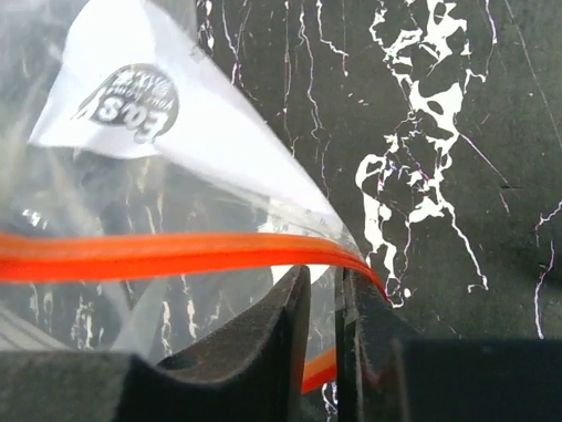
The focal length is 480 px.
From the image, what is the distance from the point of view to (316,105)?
26.9 centimetres

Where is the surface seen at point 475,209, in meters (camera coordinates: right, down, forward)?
(0.089, -0.001, 0.211)

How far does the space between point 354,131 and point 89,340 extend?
35.9 cm

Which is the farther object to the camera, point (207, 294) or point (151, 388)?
point (207, 294)

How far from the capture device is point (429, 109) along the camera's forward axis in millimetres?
221

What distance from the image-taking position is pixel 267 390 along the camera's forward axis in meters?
0.075

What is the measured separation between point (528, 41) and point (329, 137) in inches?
4.44

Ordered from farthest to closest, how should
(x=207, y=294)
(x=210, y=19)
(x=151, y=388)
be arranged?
(x=207, y=294) > (x=210, y=19) > (x=151, y=388)

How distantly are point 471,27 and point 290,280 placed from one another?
151mm

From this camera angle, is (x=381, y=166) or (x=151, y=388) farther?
(x=381, y=166)

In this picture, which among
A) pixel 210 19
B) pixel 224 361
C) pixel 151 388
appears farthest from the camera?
pixel 210 19

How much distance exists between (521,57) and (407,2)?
0.063 m

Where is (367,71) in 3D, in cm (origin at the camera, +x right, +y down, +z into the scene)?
(4.5, -7.2, 24.3)

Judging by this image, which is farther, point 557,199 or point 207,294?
point 207,294

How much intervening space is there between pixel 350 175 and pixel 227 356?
7.52 inches

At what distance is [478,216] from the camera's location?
0.691 feet

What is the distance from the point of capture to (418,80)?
0.224 metres

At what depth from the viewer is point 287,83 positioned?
28.2 centimetres

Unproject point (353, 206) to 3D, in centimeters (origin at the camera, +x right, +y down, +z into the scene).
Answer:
(4.0, -0.2, 25.9)

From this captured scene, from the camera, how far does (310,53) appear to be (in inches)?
10.55

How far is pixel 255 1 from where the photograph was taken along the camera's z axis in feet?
0.960

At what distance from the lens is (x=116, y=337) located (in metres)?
0.452
